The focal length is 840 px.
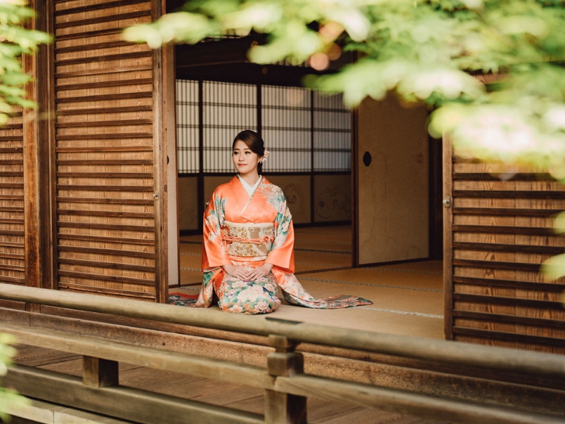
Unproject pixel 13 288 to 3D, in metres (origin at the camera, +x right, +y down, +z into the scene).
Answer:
(-1.43, 0.41, 4.42)

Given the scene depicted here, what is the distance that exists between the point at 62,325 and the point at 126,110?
1579mm

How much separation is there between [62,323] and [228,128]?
7527mm

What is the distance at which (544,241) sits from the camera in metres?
3.99

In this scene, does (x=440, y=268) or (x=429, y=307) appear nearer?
(x=429, y=307)

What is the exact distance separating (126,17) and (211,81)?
7.20 metres

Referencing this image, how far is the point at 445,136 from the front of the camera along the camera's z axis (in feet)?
13.3

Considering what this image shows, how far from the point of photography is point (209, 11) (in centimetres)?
225

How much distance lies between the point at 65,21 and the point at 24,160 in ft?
3.41

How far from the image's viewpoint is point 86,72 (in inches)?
226

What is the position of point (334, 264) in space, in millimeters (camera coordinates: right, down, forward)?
(525, 530, 8558)

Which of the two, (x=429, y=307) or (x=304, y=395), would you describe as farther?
(x=429, y=307)

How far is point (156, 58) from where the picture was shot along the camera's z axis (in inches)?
208

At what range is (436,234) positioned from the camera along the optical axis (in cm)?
940

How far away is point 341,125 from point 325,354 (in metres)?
10.3

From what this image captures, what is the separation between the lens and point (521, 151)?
184cm

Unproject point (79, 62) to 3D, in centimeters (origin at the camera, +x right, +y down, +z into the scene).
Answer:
(-141, -104, 576)

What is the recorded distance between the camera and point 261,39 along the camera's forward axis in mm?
10092

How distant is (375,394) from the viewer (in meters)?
3.13

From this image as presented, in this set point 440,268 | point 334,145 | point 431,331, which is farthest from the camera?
point 334,145

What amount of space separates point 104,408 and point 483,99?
103 inches

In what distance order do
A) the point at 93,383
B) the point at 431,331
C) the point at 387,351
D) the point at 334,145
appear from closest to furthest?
the point at 387,351
the point at 93,383
the point at 431,331
the point at 334,145
